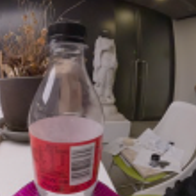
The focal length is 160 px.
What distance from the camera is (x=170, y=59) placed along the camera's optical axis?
3.462 m

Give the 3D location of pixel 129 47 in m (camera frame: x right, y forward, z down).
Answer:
(0.679, 3.090, -1.061)

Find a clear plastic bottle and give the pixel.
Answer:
(66,127)

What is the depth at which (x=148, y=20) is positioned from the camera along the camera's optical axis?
10.258 feet

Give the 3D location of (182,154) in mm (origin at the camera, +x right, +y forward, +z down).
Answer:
(592, 884, 341)

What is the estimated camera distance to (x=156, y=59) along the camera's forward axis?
3322mm

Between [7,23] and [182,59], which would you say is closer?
[7,23]

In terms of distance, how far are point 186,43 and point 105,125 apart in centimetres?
283.8

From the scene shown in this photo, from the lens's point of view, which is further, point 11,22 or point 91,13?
point 91,13

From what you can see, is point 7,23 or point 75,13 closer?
point 7,23

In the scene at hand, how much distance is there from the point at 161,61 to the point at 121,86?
47.89 inches

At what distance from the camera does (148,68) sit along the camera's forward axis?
3.293 m

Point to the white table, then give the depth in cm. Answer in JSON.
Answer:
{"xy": [9, 154], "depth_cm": 34.7}

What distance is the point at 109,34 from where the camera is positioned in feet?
9.301

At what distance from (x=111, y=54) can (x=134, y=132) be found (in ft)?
4.706

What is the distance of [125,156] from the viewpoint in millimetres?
920

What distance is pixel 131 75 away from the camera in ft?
10.486

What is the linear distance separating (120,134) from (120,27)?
213.0cm

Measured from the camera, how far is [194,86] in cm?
285.3
